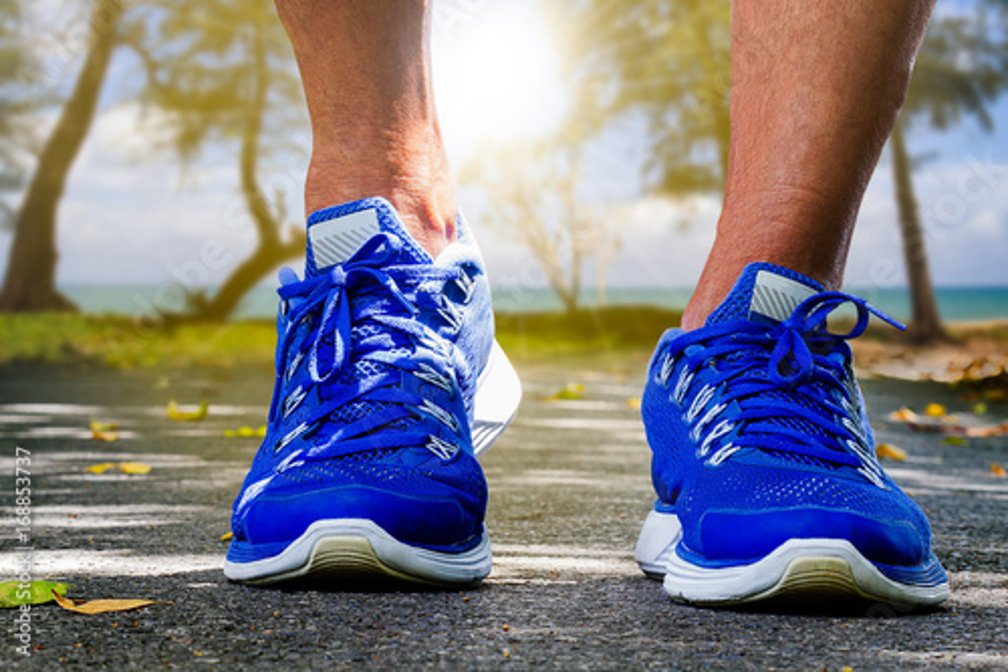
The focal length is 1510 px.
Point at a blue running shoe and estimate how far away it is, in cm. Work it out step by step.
Location: (378, 412)
Endpoints: (349, 578), (394, 210)
Span in the image = sqrt((394 - 349)**2 + (578 - 210)**2) = 371 px
Actual span ~ 16.7 cm
Depth = focal length * actual span / span in the image = 1510 * 16.7 / 371 = 68.0 cm
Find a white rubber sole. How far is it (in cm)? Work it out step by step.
Location: (773, 572)
Endpoints: (636, 555), (946, 592)
Span in the image = sqrt((946 - 636)**2 + (592 - 555)**2) = 312 px
Actual span ~ 12.5 cm
Depth = focal length * actual span / span in the image = 1510 * 12.5 / 312 = 60.5 cm
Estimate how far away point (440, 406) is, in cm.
69.3
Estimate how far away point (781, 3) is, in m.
0.713
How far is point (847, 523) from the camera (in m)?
0.608
